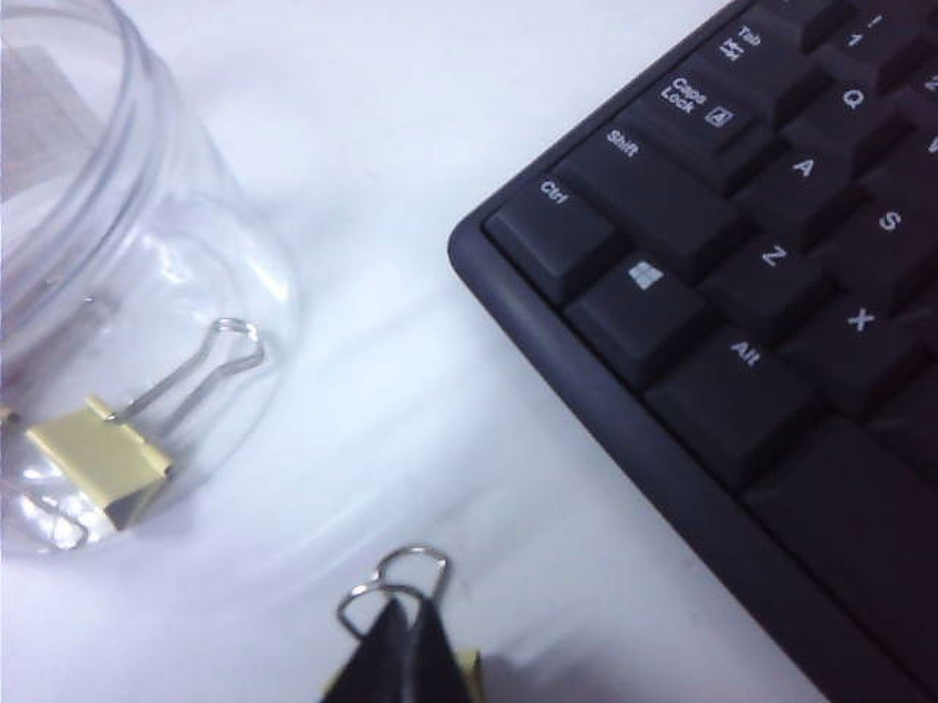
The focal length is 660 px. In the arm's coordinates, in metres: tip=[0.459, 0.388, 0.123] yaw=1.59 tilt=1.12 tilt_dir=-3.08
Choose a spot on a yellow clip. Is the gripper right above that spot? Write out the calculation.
Yellow clip: at (106, 457)
Spot straight below the gripper: (444, 647)
Gap right in the picture ~ -0.073 m
Gap up in the picture ~ 0.035 m
Picture right, in the arm's axes = (cos(yaw), sin(yaw)) = (cos(1.59), sin(1.59)) = (-0.019, 1.000)
Picture up, in the arm's axes = (-sin(yaw), cos(yaw)) = (-1.000, -0.019)
Move = gap right * picture right + gap up * picture up = -0.073 * (-0.019, 1.000) + 0.035 * (-1.000, -0.019) = (-0.034, -0.074) m
New position = tip + move = (0.459, 0.388) + (-0.034, -0.074) = (0.425, 0.314) m
Distance to move = sqrt((-0.034)**2 + (-0.074)**2) = 0.081 m
Lined up (within 0.02 m)? 0.081 >= 0.02, so no
